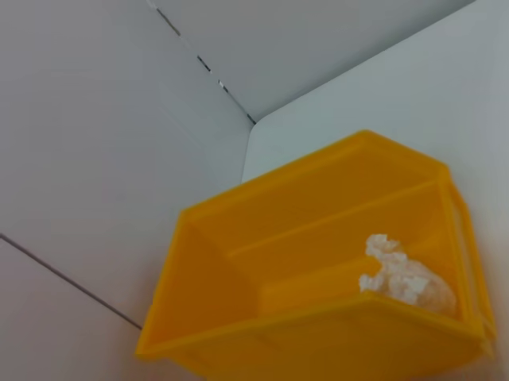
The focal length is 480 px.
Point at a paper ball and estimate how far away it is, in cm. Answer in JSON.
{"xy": [406, 274], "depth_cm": 31.3}
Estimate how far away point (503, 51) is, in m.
0.478
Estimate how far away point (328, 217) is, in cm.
38.4
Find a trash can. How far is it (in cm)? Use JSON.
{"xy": [262, 333], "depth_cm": 29.1}
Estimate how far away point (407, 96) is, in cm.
52.6
